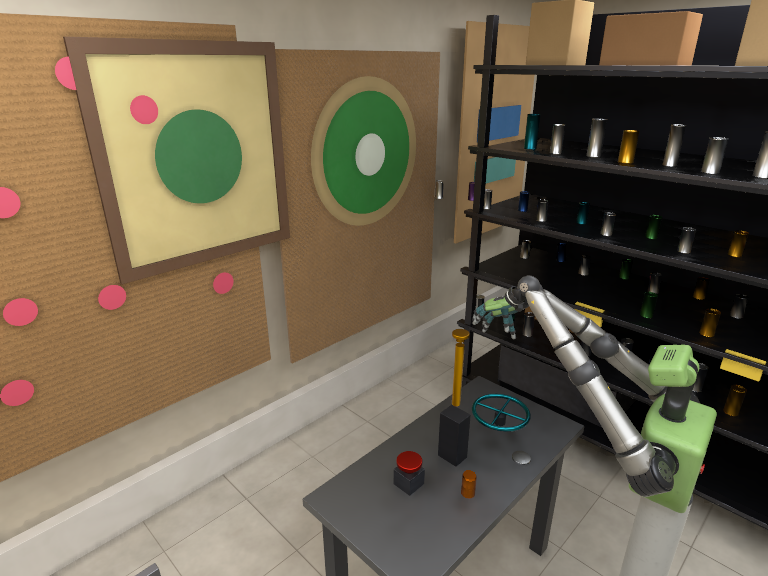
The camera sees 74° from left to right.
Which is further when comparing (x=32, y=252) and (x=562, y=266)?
(x=562, y=266)

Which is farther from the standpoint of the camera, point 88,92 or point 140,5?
point 140,5

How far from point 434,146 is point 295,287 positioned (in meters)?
1.482

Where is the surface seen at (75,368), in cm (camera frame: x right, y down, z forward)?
(-141.4, 36.9, 233.0)

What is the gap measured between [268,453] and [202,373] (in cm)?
88.1

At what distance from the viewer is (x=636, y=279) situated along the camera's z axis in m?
3.288

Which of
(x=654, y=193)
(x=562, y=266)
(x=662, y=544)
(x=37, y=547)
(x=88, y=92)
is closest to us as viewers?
(x=662, y=544)

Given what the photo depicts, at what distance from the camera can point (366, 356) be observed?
3.981 metres

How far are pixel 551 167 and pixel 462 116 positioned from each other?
0.783 meters

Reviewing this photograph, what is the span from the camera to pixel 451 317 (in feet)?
15.222

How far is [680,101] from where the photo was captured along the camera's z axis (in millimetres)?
2901

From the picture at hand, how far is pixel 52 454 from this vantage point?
236.6cm

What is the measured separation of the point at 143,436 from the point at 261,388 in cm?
77.4

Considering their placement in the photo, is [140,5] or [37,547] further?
[37,547]

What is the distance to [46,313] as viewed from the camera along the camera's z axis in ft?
7.146

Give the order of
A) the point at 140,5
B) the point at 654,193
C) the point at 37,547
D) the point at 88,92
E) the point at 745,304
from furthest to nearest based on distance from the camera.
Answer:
the point at 654,193, the point at 745,304, the point at 37,547, the point at 140,5, the point at 88,92

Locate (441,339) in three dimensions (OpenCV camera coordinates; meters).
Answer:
(0.523, 0.469, 4.625)

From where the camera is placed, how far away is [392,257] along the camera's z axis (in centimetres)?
371.0

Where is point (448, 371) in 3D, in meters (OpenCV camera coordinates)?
(0.544, 0.705, 4.288)

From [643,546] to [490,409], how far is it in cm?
86.6

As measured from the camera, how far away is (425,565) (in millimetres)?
1735

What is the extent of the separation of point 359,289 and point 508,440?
160.2 cm

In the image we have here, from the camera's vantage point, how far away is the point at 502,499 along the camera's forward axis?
1995 millimetres
